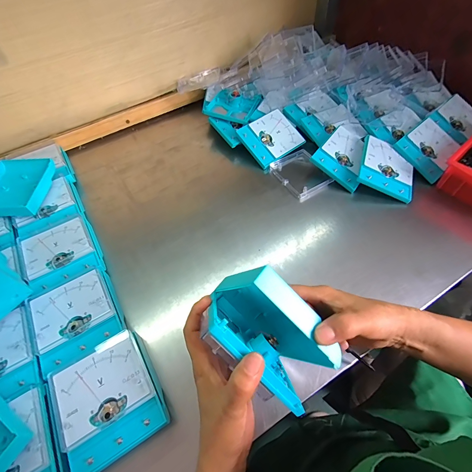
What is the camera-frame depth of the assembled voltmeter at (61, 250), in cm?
43.2
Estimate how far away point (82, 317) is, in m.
0.358
